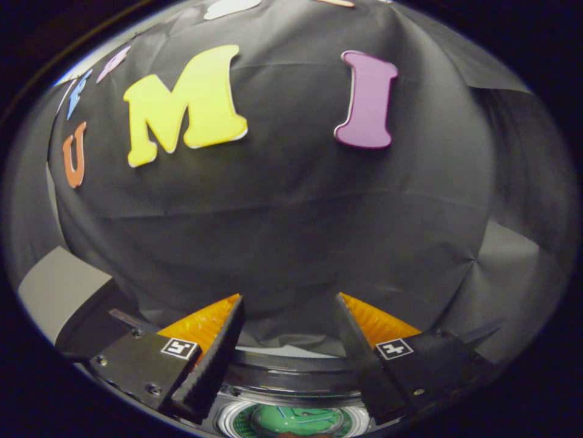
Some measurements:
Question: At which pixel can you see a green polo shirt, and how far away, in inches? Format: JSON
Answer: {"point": null, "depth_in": null}

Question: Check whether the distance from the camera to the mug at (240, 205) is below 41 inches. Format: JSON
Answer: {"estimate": null}

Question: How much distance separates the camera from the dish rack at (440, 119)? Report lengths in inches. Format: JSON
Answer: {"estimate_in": null}

